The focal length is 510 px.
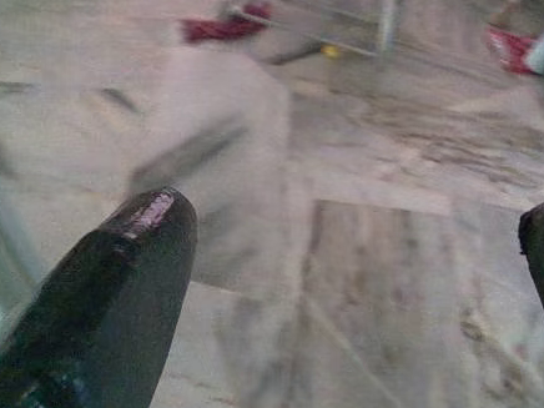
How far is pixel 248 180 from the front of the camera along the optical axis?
1086mm

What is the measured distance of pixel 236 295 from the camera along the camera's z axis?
92.4cm

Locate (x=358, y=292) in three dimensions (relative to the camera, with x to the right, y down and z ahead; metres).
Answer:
(0.164, 0.167, 0.952)

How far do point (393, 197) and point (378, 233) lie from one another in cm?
11.3

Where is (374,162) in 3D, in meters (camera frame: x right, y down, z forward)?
(0.240, -0.096, 1.165)

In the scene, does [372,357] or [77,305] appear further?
[372,357]

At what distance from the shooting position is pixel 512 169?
121.6 centimetres

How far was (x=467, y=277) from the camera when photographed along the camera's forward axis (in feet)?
3.280

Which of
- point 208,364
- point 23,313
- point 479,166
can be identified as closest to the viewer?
point 23,313

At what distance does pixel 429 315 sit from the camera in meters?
0.940

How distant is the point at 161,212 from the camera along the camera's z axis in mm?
88

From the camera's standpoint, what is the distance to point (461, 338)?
91.7 centimetres

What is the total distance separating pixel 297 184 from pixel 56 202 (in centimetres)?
47.1

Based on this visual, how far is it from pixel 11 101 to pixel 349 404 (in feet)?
3.077

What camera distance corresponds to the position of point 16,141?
107.9 cm

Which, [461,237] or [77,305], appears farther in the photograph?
[461,237]

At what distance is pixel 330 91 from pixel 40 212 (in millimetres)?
726

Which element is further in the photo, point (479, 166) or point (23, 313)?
point (479, 166)

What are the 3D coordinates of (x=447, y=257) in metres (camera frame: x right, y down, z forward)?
(0.362, 0.111, 1.024)

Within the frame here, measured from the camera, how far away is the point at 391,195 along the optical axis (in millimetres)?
1108

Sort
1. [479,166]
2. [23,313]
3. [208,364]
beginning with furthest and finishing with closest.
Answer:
[479,166], [208,364], [23,313]

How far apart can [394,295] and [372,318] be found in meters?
0.071

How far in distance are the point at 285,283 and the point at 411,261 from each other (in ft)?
0.866
